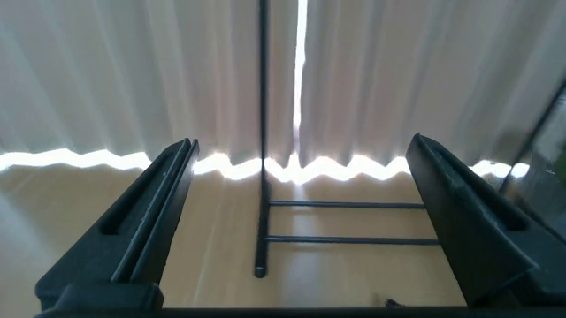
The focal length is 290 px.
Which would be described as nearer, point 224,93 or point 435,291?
point 435,291

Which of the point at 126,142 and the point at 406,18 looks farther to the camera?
the point at 126,142

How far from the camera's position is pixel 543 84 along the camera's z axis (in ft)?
3.164

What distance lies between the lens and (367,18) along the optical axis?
0.858 m

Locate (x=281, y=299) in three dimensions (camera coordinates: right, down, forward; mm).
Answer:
(10, 393, 784)

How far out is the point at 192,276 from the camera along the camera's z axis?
83.2 centimetres

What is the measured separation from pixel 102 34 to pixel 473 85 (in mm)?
1251

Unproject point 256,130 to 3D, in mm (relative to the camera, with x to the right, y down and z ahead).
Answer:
(-86, -106, 1120)

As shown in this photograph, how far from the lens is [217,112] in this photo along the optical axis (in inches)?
43.06

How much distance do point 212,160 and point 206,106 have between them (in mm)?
252

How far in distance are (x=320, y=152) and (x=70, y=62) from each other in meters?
0.965

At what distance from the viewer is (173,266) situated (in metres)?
0.855

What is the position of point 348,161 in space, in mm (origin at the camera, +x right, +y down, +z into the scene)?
(291, 15, 1183)

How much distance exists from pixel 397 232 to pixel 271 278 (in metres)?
0.457

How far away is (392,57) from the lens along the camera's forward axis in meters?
0.933

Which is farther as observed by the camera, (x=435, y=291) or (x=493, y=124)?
(x=493, y=124)

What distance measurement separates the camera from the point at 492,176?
1.203 metres

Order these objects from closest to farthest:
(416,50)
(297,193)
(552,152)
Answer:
(552,152), (416,50), (297,193)

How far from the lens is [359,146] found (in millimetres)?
1150

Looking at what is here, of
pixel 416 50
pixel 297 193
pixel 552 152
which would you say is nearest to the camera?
pixel 552 152

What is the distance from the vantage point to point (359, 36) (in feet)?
2.928

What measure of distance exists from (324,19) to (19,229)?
3.949 ft

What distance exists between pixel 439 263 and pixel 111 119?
127.3 centimetres
